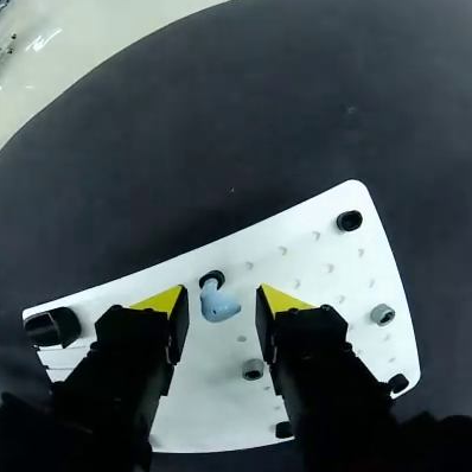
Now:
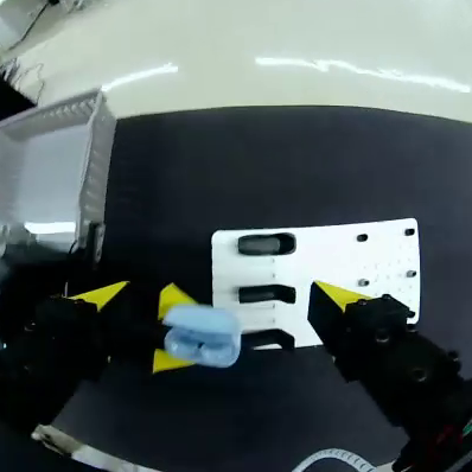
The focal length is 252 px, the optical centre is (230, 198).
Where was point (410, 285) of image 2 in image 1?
[384, 329]
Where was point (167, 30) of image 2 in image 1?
[69, 60]
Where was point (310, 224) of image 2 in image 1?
[112, 273]
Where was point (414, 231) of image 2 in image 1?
[360, 211]
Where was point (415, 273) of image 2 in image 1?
[389, 305]
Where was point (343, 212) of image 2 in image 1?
[162, 231]
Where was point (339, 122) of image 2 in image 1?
[134, 65]
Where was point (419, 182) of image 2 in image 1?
[337, 89]
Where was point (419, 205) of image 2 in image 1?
[356, 140]
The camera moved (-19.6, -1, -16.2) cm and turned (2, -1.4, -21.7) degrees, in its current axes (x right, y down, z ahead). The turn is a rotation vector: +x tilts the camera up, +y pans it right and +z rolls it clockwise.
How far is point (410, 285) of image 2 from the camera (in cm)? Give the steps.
Match in image 1: (384, 329)
Lens distortion: too large to triangulate
Depth by eye ≈ 27.3 cm
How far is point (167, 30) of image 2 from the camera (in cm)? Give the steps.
Match in image 1: (69, 60)
Lens distortion: too large to triangulate
Depth by eye ≈ 148.9 cm
